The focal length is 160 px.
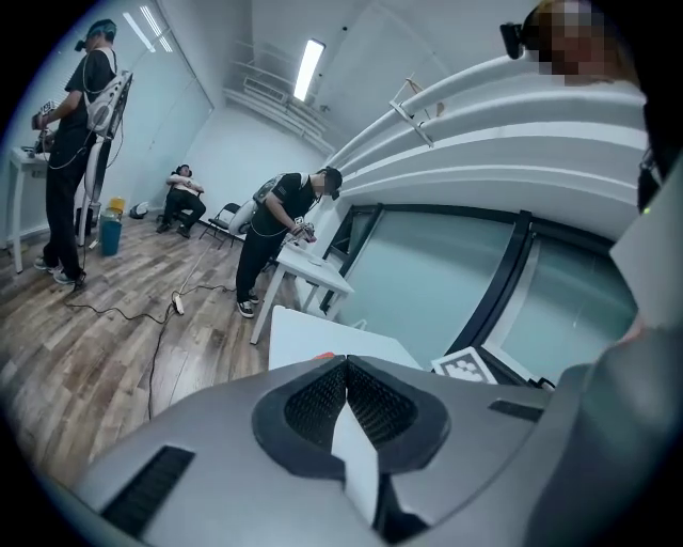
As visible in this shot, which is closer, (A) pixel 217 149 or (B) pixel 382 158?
(B) pixel 382 158

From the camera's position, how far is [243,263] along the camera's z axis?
4.289ft

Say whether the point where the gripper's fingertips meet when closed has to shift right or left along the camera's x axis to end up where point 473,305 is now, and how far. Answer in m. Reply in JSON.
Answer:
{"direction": "right", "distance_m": 0.773}

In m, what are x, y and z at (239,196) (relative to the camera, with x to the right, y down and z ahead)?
(-2.078, -1.553, 2.699)

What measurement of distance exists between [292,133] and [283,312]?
152.22 inches

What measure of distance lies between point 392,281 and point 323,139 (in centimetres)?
313.4

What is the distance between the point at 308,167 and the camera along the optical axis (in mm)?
2976

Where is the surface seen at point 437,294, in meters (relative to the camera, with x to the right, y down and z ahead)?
(0.662, 0.145, 1.053)

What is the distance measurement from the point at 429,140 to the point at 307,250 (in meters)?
2.459

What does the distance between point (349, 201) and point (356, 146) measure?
1.217 metres

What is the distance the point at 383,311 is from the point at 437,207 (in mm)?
1047

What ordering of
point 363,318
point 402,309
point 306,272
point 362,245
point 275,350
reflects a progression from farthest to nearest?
1. point 362,245
2. point 363,318
3. point 402,309
4. point 306,272
5. point 275,350

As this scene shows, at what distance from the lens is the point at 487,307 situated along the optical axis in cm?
68.8

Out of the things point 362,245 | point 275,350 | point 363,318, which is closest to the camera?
point 275,350

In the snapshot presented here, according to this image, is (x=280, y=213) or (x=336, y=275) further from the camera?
(x=336, y=275)

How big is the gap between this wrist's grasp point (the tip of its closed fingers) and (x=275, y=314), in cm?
40.8

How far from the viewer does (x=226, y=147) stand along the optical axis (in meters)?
2.295

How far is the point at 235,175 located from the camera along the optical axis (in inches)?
100.39

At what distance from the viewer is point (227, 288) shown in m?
1.539

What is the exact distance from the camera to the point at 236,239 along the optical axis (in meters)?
2.918

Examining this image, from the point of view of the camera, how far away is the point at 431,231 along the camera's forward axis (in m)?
1.274

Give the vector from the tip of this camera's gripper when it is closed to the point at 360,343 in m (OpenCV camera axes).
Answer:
(0.050, 0.197, 0.442)

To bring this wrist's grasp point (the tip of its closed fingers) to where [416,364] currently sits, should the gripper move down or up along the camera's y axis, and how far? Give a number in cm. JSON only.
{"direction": "down", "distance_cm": 33.4}

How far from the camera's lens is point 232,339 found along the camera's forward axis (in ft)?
3.443

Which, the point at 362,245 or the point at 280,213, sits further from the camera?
the point at 362,245

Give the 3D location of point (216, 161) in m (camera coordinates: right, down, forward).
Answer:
(-2.532, -2.223, 2.304)

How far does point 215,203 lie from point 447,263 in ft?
12.720
